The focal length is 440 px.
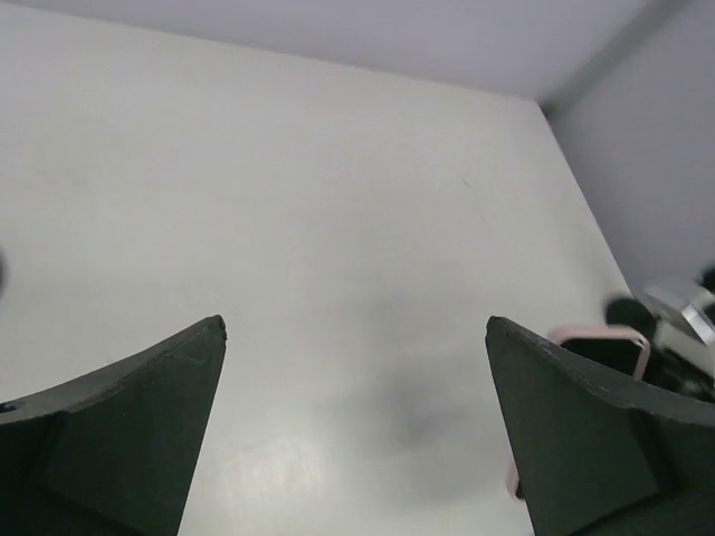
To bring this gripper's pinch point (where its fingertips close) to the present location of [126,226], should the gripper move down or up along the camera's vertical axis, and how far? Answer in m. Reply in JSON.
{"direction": "up", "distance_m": 0.066}

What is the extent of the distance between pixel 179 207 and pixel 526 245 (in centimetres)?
50.0

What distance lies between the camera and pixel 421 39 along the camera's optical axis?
0.683 m

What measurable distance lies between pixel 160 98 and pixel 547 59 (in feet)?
2.192

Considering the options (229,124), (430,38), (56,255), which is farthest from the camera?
(430,38)

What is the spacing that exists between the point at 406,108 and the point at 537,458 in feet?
2.165

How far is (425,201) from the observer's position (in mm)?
623

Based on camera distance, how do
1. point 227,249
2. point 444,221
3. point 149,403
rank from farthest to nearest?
point 444,221
point 227,249
point 149,403

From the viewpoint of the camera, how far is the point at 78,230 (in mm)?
414

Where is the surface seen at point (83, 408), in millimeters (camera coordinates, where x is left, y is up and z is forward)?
(48, -23, 75)

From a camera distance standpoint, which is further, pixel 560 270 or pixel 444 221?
pixel 560 270

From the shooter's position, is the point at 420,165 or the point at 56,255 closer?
the point at 56,255

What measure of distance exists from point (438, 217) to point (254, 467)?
1.313 ft

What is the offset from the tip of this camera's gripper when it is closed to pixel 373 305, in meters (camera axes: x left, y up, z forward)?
(-0.018, -0.019, 0.368)

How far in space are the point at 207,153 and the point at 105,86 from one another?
0.131 m

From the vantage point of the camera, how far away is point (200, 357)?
127 mm

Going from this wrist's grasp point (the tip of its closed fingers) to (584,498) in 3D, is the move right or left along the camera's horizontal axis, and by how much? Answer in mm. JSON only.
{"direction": "right", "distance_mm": 46}

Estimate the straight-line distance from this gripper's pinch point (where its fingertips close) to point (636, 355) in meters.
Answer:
0.256

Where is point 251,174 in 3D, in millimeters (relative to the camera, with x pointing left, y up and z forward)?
(129, 119, 520)

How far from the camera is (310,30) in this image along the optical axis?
621mm

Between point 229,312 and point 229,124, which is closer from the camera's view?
point 229,312

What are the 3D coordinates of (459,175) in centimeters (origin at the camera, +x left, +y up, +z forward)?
(-15.4, 15.4, 67.8)

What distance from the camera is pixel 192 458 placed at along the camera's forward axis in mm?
122

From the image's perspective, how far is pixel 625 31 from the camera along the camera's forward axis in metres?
0.770

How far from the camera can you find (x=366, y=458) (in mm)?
441

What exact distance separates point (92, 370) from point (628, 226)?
0.886 meters

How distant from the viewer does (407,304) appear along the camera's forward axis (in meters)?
0.539
